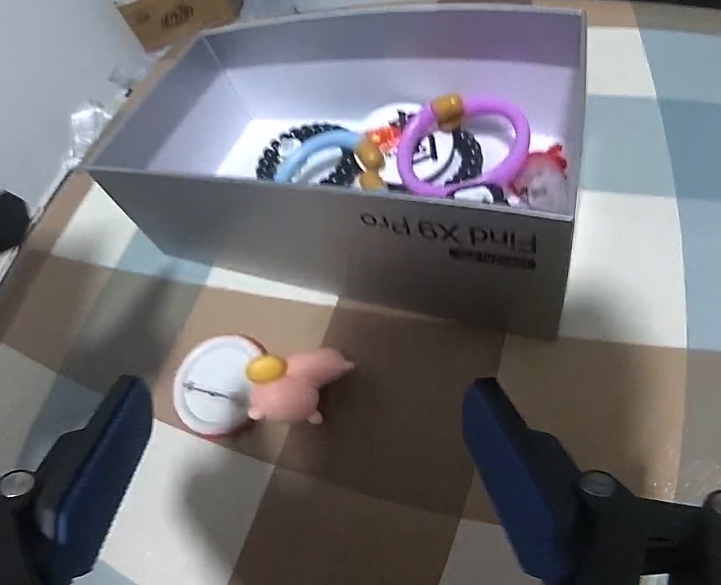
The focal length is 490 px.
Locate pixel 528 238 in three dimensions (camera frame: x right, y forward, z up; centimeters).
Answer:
(4.0, 11.2, 1.2)

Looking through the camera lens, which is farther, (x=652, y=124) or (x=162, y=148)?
(x=162, y=148)

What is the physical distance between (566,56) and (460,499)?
0.16m

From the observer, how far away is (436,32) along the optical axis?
172mm

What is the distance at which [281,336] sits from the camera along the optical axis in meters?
0.18

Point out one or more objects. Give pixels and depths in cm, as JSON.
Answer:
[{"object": "tabletop", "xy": [694, 415], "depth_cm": 12.4}, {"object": "small pink figurine", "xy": [297, 389], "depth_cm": 14.7}, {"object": "flat round badge", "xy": [216, 395], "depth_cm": 17.4}]

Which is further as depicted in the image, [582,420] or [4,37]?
[4,37]

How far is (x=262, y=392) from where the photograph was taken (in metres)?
0.15

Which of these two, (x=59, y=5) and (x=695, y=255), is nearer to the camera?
(x=695, y=255)

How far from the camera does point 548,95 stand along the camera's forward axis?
176mm

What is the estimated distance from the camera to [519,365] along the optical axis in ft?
0.50

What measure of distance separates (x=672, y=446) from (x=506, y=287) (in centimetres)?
7.4

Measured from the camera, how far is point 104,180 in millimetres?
176

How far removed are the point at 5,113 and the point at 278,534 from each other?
42.35 inches

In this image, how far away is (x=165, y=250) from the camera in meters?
0.22

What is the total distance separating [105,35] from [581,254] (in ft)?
4.08

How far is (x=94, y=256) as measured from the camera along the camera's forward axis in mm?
240

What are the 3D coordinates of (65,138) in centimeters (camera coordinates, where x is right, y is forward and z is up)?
(-68.4, 94.8, 35.3)
